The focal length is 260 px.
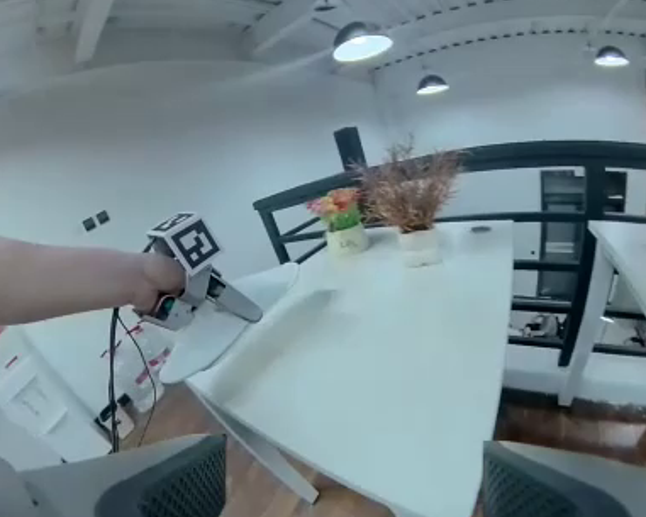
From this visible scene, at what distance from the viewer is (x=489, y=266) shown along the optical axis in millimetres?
473

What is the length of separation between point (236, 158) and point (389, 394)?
3.175m

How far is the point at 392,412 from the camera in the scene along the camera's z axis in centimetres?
24.0

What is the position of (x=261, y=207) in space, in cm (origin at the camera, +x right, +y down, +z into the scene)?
(-33.5, -28.4, 144.0)

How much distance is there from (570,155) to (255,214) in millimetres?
2975

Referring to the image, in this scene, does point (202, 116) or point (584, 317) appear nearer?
point (584, 317)

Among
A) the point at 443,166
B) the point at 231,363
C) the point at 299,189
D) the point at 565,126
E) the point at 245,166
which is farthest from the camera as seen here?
the point at 565,126

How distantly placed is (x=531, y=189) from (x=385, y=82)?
402.0 centimetres

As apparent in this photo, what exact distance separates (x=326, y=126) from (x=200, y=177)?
8.051 feet

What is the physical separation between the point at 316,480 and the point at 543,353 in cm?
120.3

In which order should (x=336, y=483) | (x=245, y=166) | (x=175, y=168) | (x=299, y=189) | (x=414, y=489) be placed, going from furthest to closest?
1. (x=245, y=166)
2. (x=175, y=168)
3. (x=299, y=189)
4. (x=336, y=483)
5. (x=414, y=489)

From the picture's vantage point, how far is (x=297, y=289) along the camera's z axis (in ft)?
2.217

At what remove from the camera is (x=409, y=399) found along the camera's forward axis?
249 millimetres

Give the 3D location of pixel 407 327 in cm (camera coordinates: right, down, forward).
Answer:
(13.3, 10.7, 37.6)

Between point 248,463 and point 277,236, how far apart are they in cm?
122.4

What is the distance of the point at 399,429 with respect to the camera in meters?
0.217

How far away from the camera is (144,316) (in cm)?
30.9

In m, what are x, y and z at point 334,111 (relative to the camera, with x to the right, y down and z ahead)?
(0.157, -2.613, 4.414)

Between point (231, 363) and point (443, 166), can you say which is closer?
point (231, 363)

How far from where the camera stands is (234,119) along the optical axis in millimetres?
2932

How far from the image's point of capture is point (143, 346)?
181.3 centimetres

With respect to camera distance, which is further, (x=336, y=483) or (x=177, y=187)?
(x=177, y=187)

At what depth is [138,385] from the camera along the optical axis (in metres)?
1.628
